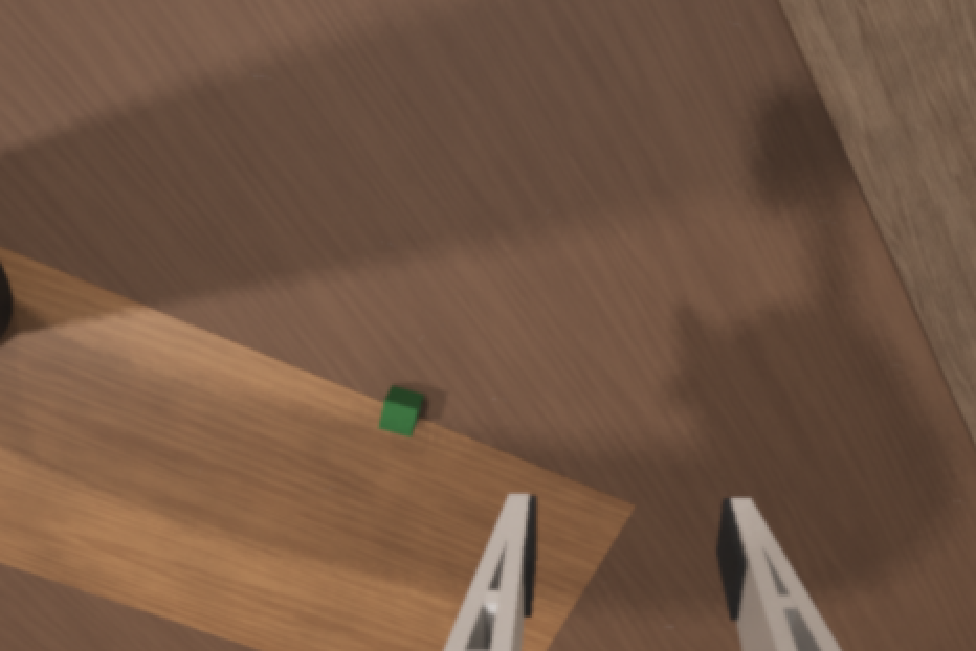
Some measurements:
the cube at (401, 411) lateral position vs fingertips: Left by 11 cm.
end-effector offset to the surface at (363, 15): Left by 11 cm, then up by 7 cm, then forward by 29 cm.
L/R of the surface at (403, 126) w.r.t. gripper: Left.
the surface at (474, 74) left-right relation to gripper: Left.
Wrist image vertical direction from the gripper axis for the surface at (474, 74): Up.
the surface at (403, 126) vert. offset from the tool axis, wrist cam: Up by 2 cm.
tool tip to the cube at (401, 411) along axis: 26 cm.
